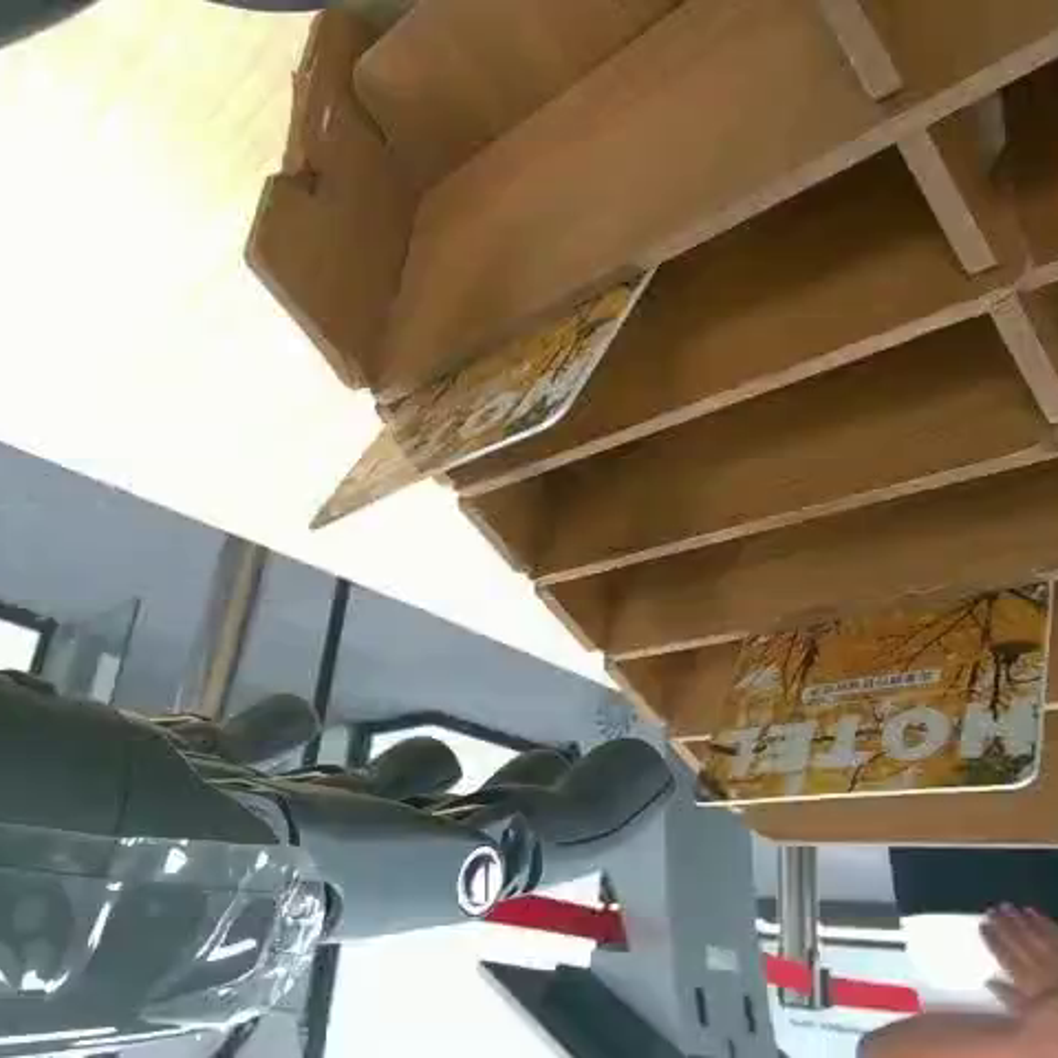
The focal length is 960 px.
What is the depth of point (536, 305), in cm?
15.0
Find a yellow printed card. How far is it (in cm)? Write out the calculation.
Position in the image: (889, 699)
Endpoints: (730, 702), (1044, 685)
Apparent size = √((1044 - 730)² + (702 - 685)²) = 314 px
Actual size ≈ 5.2 cm
Depth = focal length · actual size / apparent size = 960 · 5.2 / 314 = 15.9 cm
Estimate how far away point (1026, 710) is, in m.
0.134
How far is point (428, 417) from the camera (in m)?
0.154
